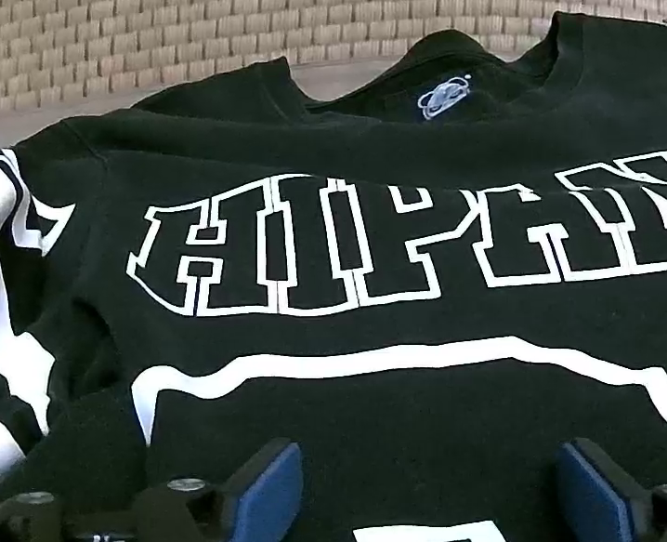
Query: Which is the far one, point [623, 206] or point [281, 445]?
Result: Point [623, 206] is further away.
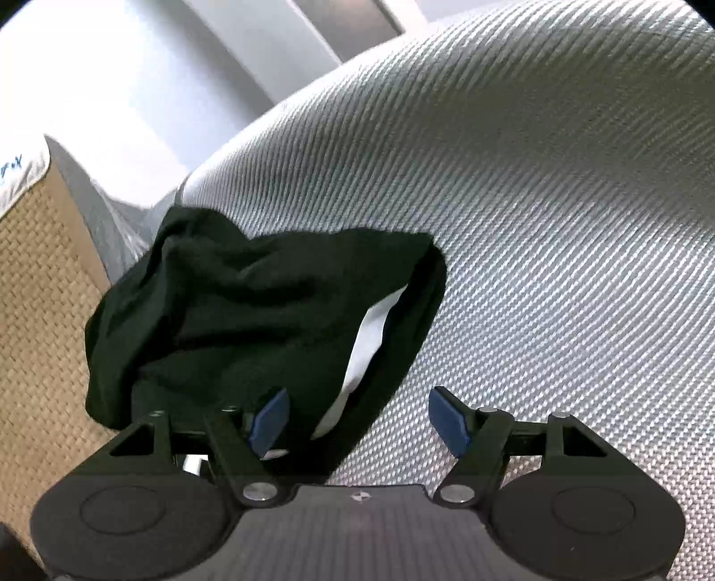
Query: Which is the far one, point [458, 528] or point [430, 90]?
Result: Point [430, 90] is further away.
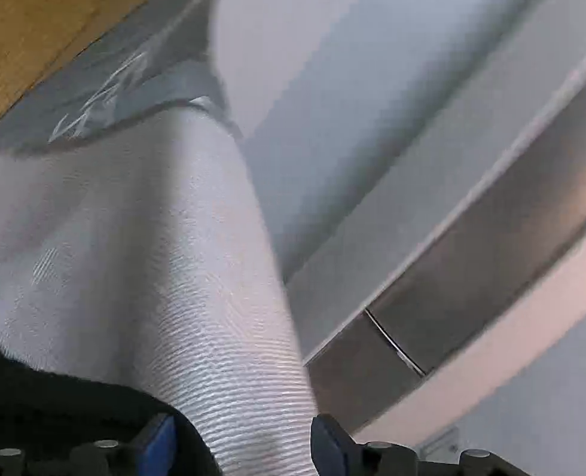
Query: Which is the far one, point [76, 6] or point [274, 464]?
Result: Point [76, 6] is further away.
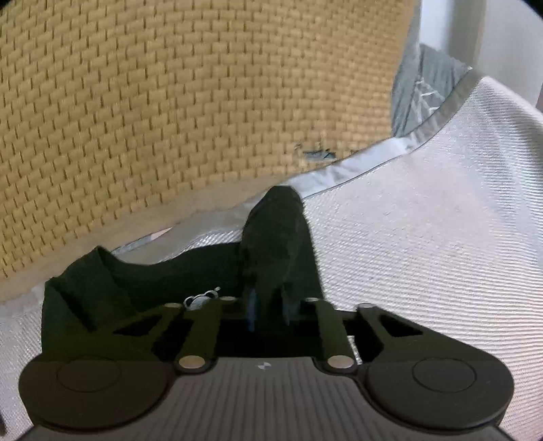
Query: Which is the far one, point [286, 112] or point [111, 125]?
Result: Point [286, 112] is further away.
